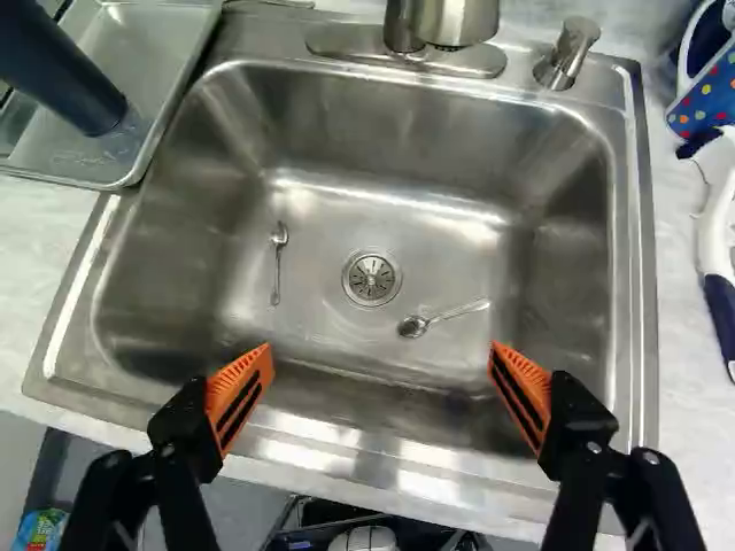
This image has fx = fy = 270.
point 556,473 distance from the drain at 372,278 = 16.1 in.
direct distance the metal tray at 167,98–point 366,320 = 15.7 in.
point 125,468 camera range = 3.9 in.
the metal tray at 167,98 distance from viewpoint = 12.4 in.
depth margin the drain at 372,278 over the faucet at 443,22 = 14.4 in.
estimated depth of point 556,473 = 4.5 in.
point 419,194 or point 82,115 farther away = Point 419,194.
